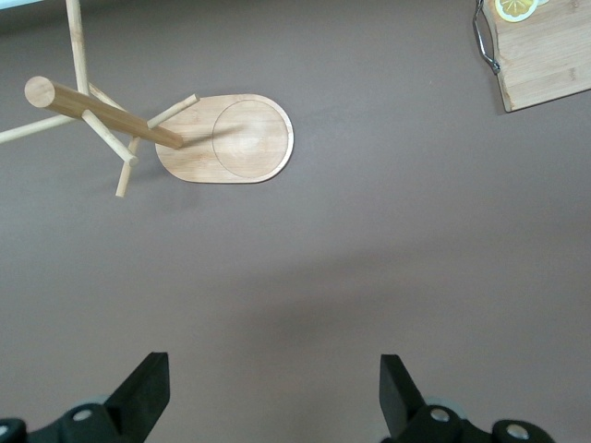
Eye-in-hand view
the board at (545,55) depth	20 inches
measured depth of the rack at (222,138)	22 inches
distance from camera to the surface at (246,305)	23 inches
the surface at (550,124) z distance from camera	21 inches
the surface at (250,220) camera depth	23 inches
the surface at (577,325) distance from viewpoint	22 inches
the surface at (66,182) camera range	23 inches
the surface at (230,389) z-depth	24 inches
